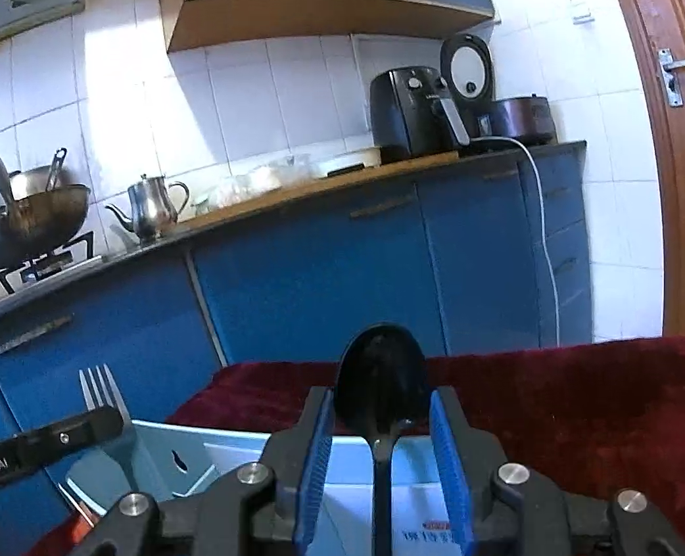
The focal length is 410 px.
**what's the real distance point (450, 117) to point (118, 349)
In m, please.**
0.925

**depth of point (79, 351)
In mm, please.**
505

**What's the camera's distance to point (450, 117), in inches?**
38.4

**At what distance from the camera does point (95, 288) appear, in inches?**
20.2

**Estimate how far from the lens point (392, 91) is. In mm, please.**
1024

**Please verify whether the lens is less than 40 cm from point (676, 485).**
yes

